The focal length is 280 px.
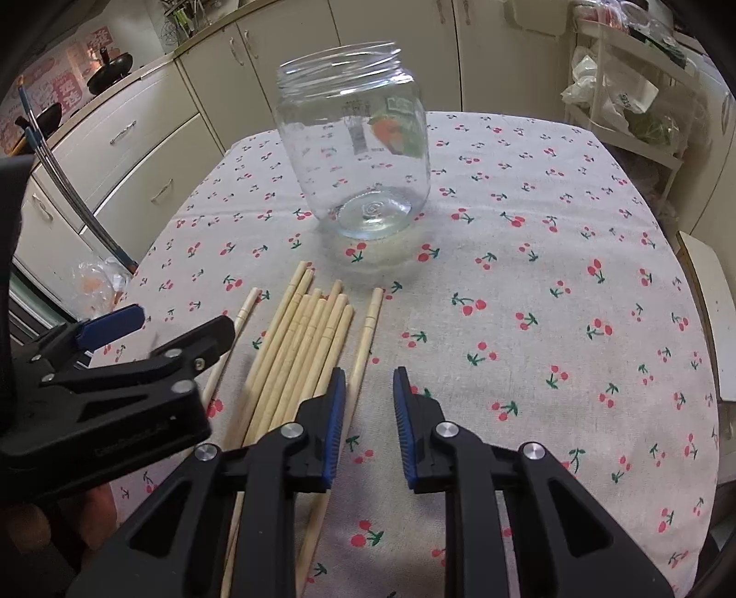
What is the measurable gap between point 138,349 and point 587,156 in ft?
1.496

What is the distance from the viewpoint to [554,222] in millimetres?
162

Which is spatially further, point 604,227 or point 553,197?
point 553,197

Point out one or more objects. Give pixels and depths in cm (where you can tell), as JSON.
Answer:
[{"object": "clear glass jar", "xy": [356, 157]}, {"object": "tabletop", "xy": [552, 285], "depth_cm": 13.9}]

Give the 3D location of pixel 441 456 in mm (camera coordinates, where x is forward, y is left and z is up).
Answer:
(71, -20, -42)

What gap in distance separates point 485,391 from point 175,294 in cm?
23.3

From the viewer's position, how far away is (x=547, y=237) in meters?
0.157

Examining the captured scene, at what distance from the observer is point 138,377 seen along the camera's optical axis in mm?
69

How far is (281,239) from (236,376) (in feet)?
0.348

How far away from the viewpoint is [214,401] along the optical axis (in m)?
0.140

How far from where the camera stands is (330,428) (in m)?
0.082

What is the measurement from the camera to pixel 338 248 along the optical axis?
18.5 centimetres

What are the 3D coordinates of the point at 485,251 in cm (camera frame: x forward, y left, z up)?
(16.0, -7.1, 3.5)

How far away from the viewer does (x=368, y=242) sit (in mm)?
183

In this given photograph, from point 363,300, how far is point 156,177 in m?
1.227

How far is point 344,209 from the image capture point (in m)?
0.163

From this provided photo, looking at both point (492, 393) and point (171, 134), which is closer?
point (492, 393)
